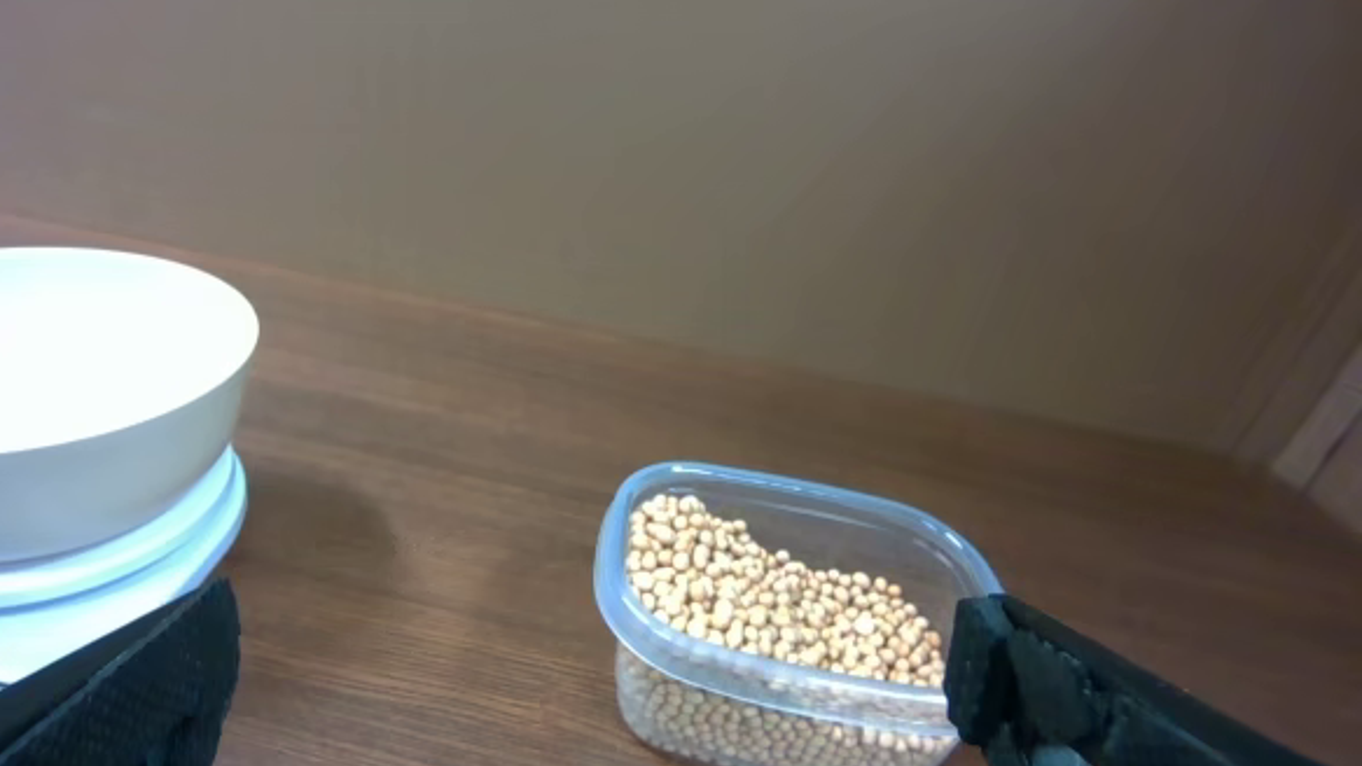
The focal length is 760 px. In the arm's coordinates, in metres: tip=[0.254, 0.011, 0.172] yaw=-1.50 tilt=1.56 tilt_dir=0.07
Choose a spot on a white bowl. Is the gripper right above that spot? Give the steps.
White bowl: pixel (61, 353)
Going straight down, the gripper lands: below the image
Offset right in the image ≈ -0.242 m
Offset up in the image ≈ 0.249 m
Image right, in the arm's axes = (cos(yaw), sin(yaw)) = (cos(-1.50), sin(-1.50)) = (0.071, -0.997)
Image up, in the arm's axes = (-sin(yaw), cos(yaw)) = (0.997, 0.071)
Move = offset right * image right + offset up * image up = -0.242 * (0.071, -0.997) + 0.249 * (0.997, 0.071) = (0.231, 0.259) m
New position = tip + move = (0.254, 0.011) + (0.231, 0.259) = (0.485, 0.270) m
Length of the move = sqrt(0.231^2 + 0.259^2) = 0.347 m
Lined up (within 0.02 m)? 0.347 >= 0.02, so no
